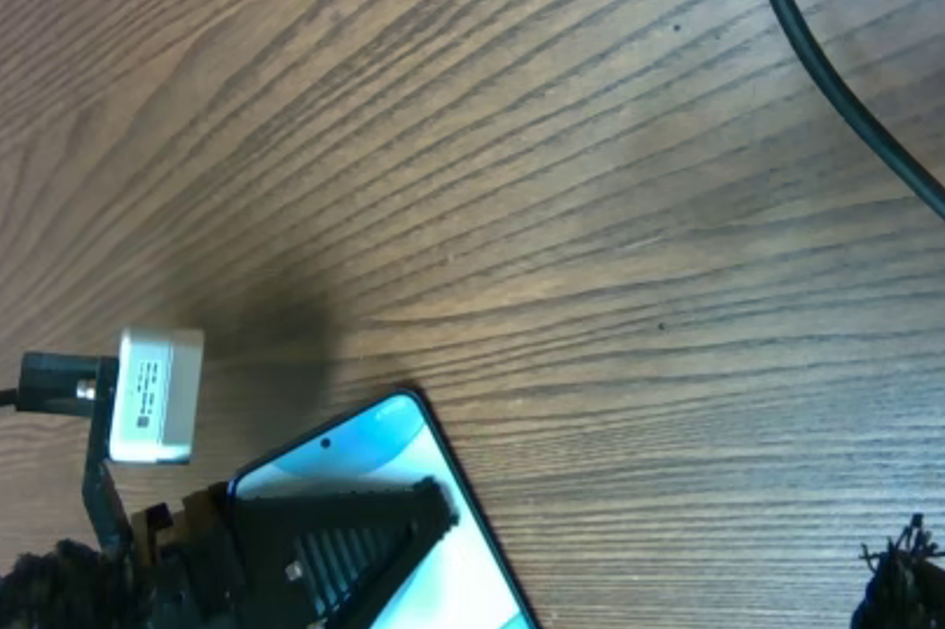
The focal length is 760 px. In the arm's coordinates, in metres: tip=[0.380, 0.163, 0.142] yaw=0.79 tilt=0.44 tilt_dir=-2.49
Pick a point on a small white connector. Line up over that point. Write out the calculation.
Small white connector: pixel (160, 394)
Where the gripper would land: (723, 262)
Gap right in the image ≈ -0.144 m
Gap up in the image ≈ -0.038 m
Image right, in the arm's axes = (cos(yaw), sin(yaw)) = (cos(0.79), sin(0.79)) = (0.704, 0.710)
Image up, in the arm's axes = (-sin(yaw), cos(yaw)) = (-0.710, 0.704)
Move = gap right × image right + gap up × image up = -0.144 × (0.704, 0.710) + (-0.038) × (-0.710, 0.704) = (-0.074, -0.129) m
Target = tip + move = (0.380, 0.163) + (-0.074, -0.129) = (0.306, 0.034) m
Length of the move = √((-0.074)² + (-0.129)²) = 0.149 m
Lined up before the move (within 0.02 m)? 0.149 ≥ 0.02, so no
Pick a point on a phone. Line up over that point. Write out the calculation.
Phone: pixel (473, 604)
Where the gripper would land: (723, 262)
Gap right in the image ≈ -0.077 m
Gap up in the image ≈ -0.145 m
Image right, in the arm's axes = (cos(yaw), sin(yaw)) = (cos(0.79), sin(0.79)) = (0.704, 0.710)
Image up, in the arm's axes = (-sin(yaw), cos(yaw)) = (-0.710, 0.704)
Move = gap right × image right + gap up × image up = -0.077 × (0.704, 0.710) + (-0.145) × (-0.710, 0.704) = (0.049, -0.157) m
Target = tip + move = (0.380, 0.163) + (0.049, -0.157) = (0.429, 0.006) m
Length of the move = √(0.049² + (-0.157)²) = 0.164 m
Lined up before the move (within 0.02 m)? 0.164 ≥ 0.02, so no
